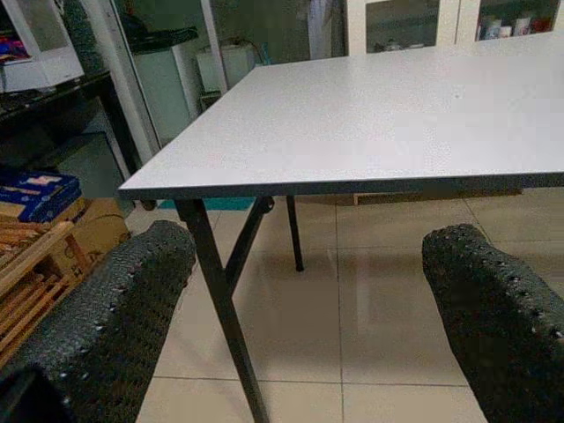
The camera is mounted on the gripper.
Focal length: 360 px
farther target (the spot at pixel (52,243), the spot at pixel (539,159))	The spot at pixel (52,243)
depth of the spot at pixel (52,43)	1244mm
nearest to cam (the spot at pixel (467,349)|the spot at pixel (527,15))	The spot at pixel (467,349)
depth at the spot at pixel (207,195)	435mm
the spot at pixel (38,288) distance from viewpoint	1021mm
Distance (the spot at pixel (467,349), the spot at pixel (52,243))	983mm
